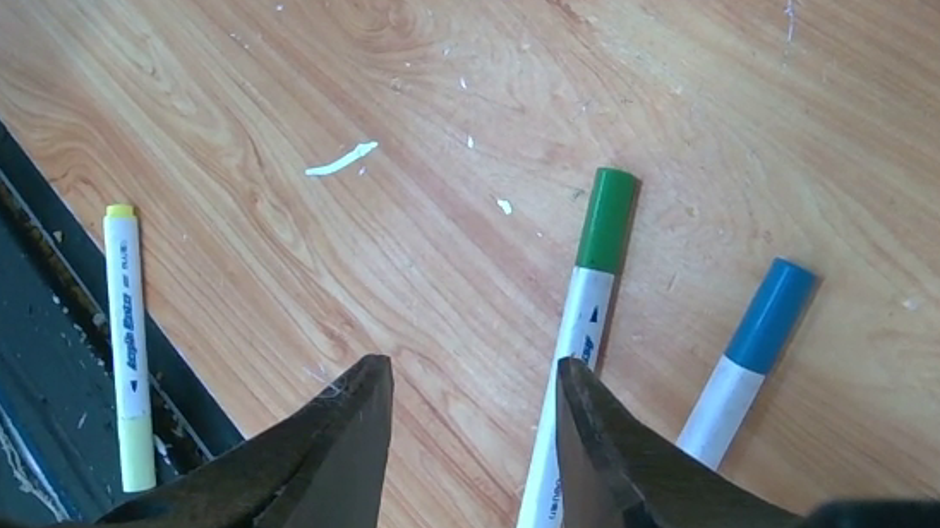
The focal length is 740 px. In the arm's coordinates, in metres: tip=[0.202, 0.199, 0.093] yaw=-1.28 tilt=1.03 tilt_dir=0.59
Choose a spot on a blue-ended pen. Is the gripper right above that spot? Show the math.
Blue-ended pen: at (743, 367)
Where the gripper would land: (605, 366)
Gap right in the picture ≈ 0.042 m
Gap up in the picture ≈ 0.000 m
Picture right, in the arm's axes = (cos(yaw), sin(yaw)) = (cos(-1.28), sin(-1.28)) = (0.287, -0.958)
Picture up, in the arm's axes = (-sin(yaw), cos(yaw)) = (0.958, 0.287)
Move = gap right · picture right + gap up · picture up = 0.042 · (0.287, -0.958) + 0.000 · (0.958, 0.287) = (0.012, -0.040) m
Goal = tip + move = (0.202, 0.199) + (0.012, -0.040) = (0.214, 0.159) m
Length of the move = √(0.012² + (-0.040)²) = 0.042 m
Lined up (within 0.02 m)? 0.042 ≥ 0.02, so no
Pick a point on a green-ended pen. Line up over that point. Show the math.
Green-ended pen: at (613, 196)
Where the gripper would land: (605, 366)
Gap right in the picture ≈ 0.005 m
Gap up in the picture ≈ 0.050 m
Picture right, in the arm's axes = (cos(yaw), sin(yaw)) = (cos(-1.28), sin(-1.28)) = (0.287, -0.958)
Picture up, in the arm's axes = (-sin(yaw), cos(yaw)) = (0.958, 0.287)
Move = gap right · picture right + gap up · picture up = 0.005 · (0.287, -0.958) + 0.050 · (0.958, 0.287) = (0.049, 0.010) m
Goal = tip + move = (0.202, 0.199) + (0.049, 0.010) = (0.251, 0.209) m
Length of the move = √(0.049² + 0.010²) = 0.050 m
Lined up already (within 0.02 m)? 0.050 ≥ 0.02, so no
